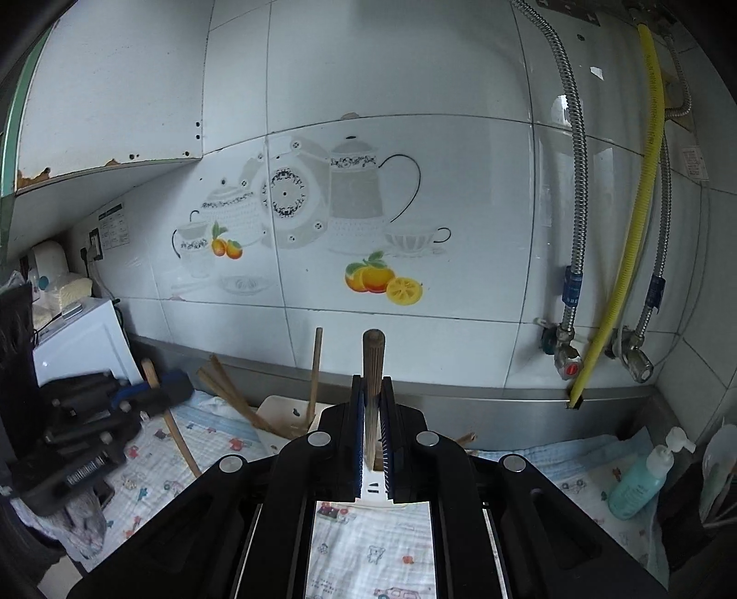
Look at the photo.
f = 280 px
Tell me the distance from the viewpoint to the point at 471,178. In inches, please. 10.8
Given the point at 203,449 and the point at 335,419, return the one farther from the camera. point at 203,449
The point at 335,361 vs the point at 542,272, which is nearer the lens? point at 542,272
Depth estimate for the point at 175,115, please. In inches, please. 10.1
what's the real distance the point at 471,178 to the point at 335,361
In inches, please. 12.5
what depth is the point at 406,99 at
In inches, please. 9.9
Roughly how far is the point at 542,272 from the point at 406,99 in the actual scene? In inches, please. 10.2
